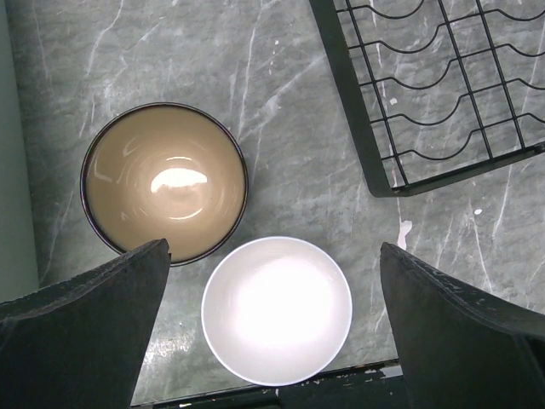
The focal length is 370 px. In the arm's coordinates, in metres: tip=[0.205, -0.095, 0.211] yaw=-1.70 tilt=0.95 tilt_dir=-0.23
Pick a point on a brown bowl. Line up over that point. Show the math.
Brown bowl: at (165, 182)
Where the gripper would land: (254, 238)
Offset right in the image ≈ -0.078 m
Offset up in the image ≈ 0.047 m
Image right, in the arm's axes = (cos(yaw), sin(yaw)) = (cos(-1.70), sin(-1.70)) = (-0.129, -0.992)
Image up, in the arm's axes = (-sin(yaw), cos(yaw)) = (0.992, -0.129)
Move = offset right × image right + offset up × image up = -0.078 × (-0.129, -0.992) + 0.047 × (0.992, -0.129) = (0.057, 0.071) m
Target = tip + move = (0.205, -0.095) + (0.057, 0.071) = (0.262, -0.024) m
Distance to move = √(0.057² + 0.071²) = 0.091 m
Lined up already (within 0.02 m)? 0.091 ≥ 0.02, so no
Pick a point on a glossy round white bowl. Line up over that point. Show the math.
Glossy round white bowl: at (277, 309)
Where the gripper would land: (254, 238)
Offset right in the image ≈ 0.025 m
Offset up in the image ≈ -0.067 m
Image right, in the arm's axes = (cos(yaw), sin(yaw)) = (cos(-1.70), sin(-1.70)) = (-0.129, -0.992)
Image up, in the arm's axes = (-sin(yaw), cos(yaw)) = (0.992, -0.129)
Move = offset right × image right + offset up × image up = 0.025 × (-0.129, -0.992) + (-0.067) × (0.992, -0.129) = (-0.070, -0.016) m
Target = tip + move = (0.205, -0.095) + (-0.070, -0.016) = (0.135, -0.111) m
Distance to move = √((-0.070)² + (-0.016)²) = 0.072 m
Lined up already (within 0.02 m)? 0.072 ≥ 0.02, so no
